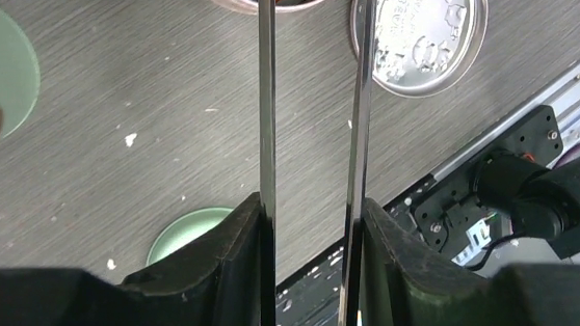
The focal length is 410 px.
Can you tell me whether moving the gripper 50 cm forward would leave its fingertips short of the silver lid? no
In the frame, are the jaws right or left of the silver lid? left
